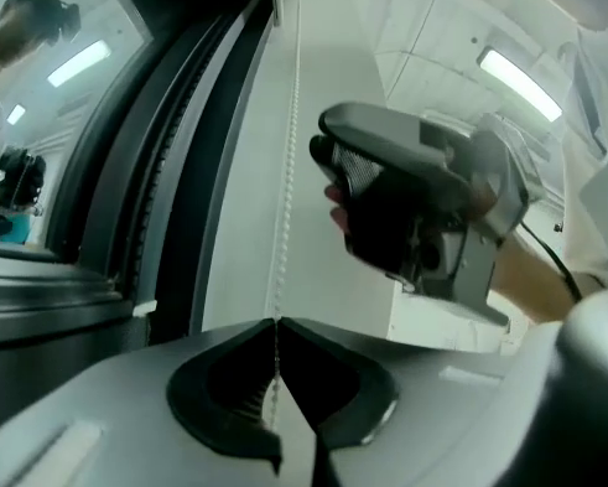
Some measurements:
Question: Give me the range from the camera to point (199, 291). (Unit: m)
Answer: Roughly 0.182 m.

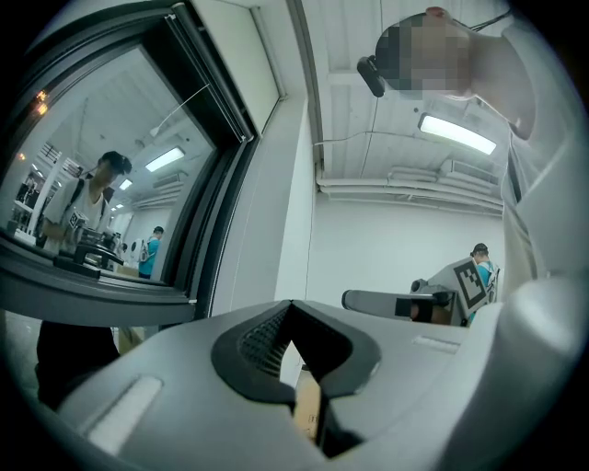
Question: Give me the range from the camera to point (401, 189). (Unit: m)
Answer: Roughly 1.643 m.

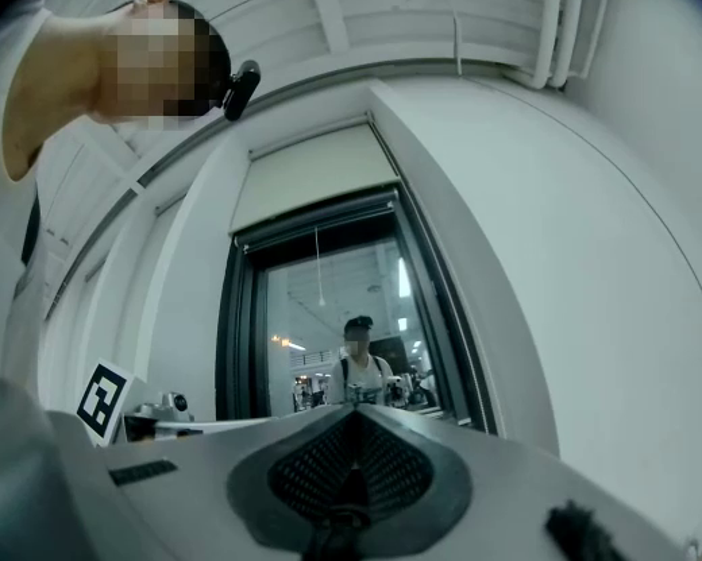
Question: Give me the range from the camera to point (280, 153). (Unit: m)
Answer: Roughly 1.057 m.

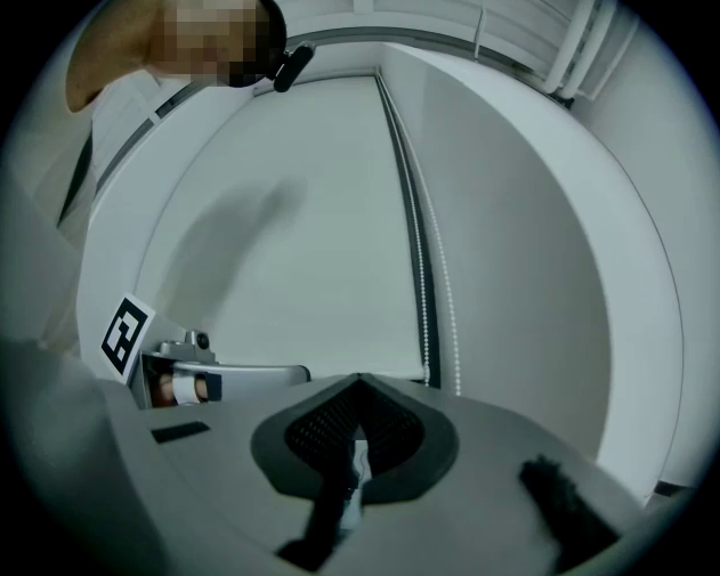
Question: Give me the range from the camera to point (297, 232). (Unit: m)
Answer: Roughly 0.285 m.

